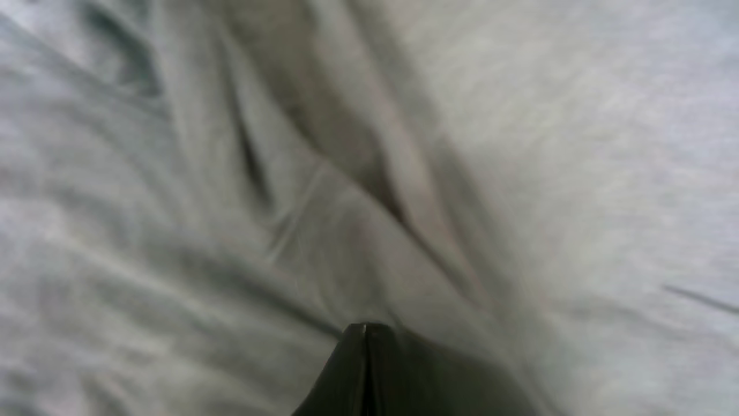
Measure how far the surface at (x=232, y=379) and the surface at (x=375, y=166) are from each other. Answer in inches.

2.8 inches

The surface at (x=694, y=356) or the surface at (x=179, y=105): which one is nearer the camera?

the surface at (x=694, y=356)

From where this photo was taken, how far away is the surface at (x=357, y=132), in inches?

4.7 inches

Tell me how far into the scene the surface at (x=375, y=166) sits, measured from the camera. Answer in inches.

4.5 inches

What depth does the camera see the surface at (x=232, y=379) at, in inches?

3.8 inches

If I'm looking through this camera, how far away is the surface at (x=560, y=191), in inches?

4.2 inches

